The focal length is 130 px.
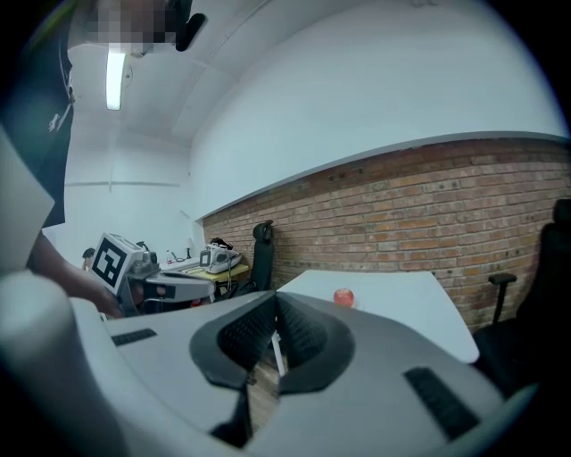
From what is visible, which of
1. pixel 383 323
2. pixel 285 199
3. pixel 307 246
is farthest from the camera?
pixel 285 199

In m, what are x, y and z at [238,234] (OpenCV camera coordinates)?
(-0.518, 0.078, 1.485)

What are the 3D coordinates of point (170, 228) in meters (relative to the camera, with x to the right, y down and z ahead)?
(-1.857, 0.025, 1.831)

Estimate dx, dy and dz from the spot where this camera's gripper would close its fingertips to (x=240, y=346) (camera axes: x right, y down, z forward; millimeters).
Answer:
(-19, 18, -44)

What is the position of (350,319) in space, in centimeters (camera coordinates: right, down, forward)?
(3.8, 5.2, 6.4)

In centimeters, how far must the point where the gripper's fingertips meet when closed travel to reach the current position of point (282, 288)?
68.6

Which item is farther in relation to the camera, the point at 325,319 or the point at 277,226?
the point at 277,226

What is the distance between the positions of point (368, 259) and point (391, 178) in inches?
19.05

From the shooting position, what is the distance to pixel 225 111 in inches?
52.67

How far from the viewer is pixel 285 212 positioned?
107.1cm

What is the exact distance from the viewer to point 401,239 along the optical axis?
606 millimetres

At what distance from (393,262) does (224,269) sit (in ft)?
4.145

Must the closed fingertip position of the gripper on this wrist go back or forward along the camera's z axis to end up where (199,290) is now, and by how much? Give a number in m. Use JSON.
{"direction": "forward", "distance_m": 0.050}

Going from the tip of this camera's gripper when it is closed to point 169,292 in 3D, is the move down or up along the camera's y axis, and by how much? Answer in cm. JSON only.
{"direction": "down", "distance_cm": 2.7}

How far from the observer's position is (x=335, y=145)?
659 mm

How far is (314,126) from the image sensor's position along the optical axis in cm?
71.9

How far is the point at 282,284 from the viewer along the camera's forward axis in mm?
1143

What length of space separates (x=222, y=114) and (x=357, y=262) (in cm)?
220.9

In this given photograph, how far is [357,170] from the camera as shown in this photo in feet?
2.369

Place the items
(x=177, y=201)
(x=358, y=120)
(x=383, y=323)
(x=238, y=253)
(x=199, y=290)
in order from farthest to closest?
1. (x=177, y=201)
2. (x=238, y=253)
3. (x=358, y=120)
4. (x=199, y=290)
5. (x=383, y=323)

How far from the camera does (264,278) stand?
0.871 m

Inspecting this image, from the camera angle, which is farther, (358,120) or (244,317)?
(358,120)

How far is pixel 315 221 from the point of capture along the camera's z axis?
3.032 feet

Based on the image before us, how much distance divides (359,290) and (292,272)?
58.7cm

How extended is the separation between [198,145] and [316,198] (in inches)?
89.77

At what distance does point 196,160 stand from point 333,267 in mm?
2516
